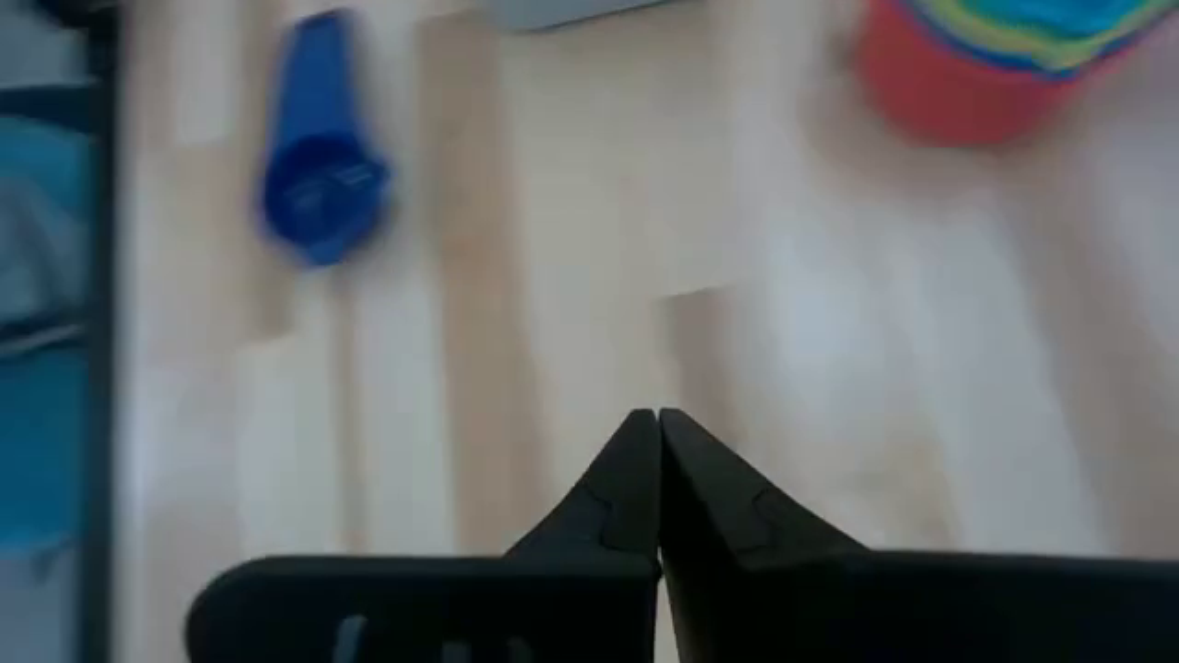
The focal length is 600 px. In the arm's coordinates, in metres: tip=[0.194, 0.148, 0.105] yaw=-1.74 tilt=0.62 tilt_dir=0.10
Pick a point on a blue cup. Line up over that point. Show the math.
Blue cup: at (325, 183)
Going straight down, the gripper lands at: (686, 459)
Gap right in the image ≈ -0.148 m
Gap up in the image ≈ 0.115 m
Image right, in the arm's axes = (cos(yaw), sin(yaw)) = (cos(-1.74), sin(-1.74)) = (-0.168, -0.986)
Image up, in the arm's axes = (-sin(yaw), cos(yaw)) = (0.986, -0.168)
Move = gap right · image right + gap up · image up = -0.148 · (-0.168, -0.986) + 0.115 · (0.986, -0.168) = (0.138, 0.127) m
Goal = tip + move = (0.194, 0.148) + (0.138, 0.127) = (0.332, 0.275) m
Distance to move = √(0.138² + 0.127²) = 0.188 m
Lined up before moving (within 0.02 m)? 0.188 ≥ 0.02, so no
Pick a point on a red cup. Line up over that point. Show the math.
Red cup: at (964, 102)
Going straight down, the gripper lands at: (686, 459)
Gap right in the image ≈ 0.102 m
Gap up in the image ≈ 0.122 m
Image right, in the arm's axes = (cos(yaw), sin(yaw)) = (cos(-1.74), sin(-1.74)) = (-0.168, -0.986)
Image up, in the arm's axes = (-sin(yaw), cos(yaw)) = (0.986, -0.168)
Move = gap right · image right + gap up · image up = 0.102 · (-0.168, -0.986) + 0.122 · (0.986, -0.168) = (0.103, -0.121) m
Goal = tip + move = (0.194, 0.148) + (0.103, -0.121) = (0.297, 0.027) m
Distance to move = √(0.103² + (-0.121)²) = 0.159 m
Lined up before moving (within 0.02 m)? 0.159 ≥ 0.02, so no
